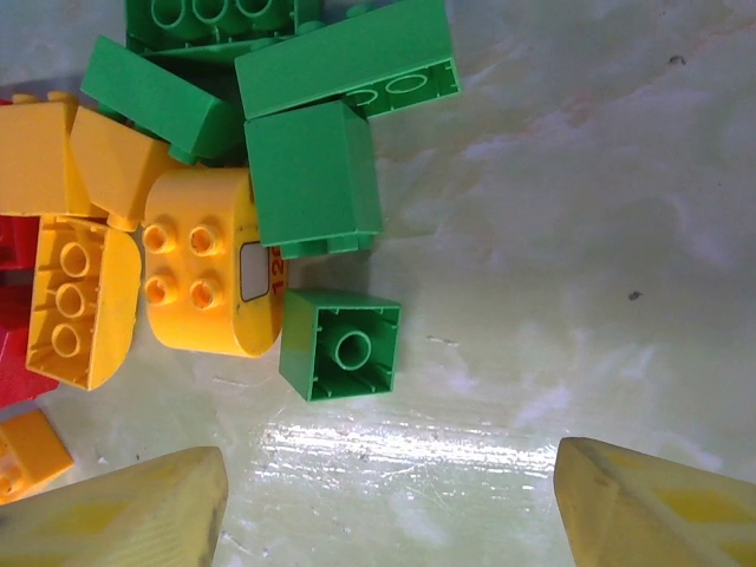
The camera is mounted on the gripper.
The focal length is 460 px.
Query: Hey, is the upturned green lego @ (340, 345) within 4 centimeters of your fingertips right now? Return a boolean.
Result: False
